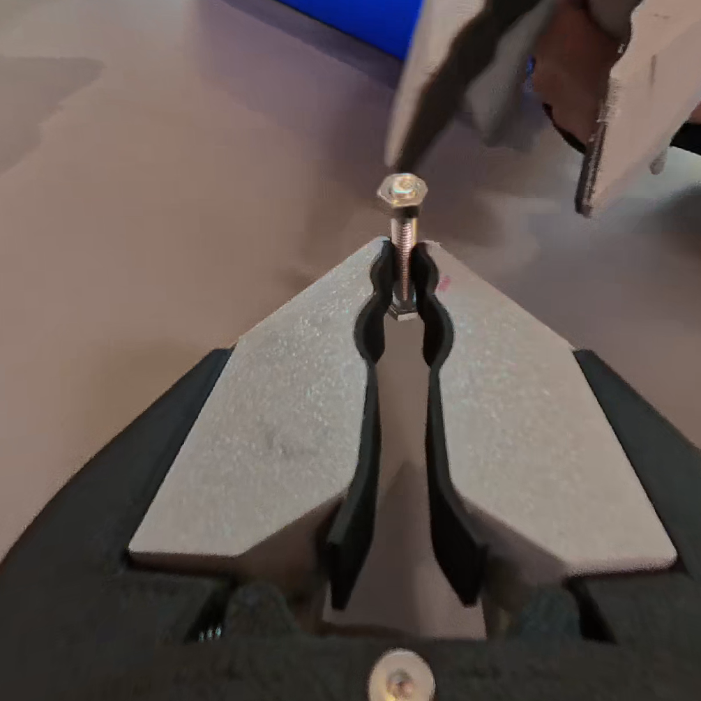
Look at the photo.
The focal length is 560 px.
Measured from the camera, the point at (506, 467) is 7.5 cm away.
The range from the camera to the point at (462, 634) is 16.2 cm.
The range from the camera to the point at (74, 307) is 22.2 cm.
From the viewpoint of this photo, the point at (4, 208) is 25.1 cm away.
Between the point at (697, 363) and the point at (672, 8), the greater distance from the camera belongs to the point at (697, 363).
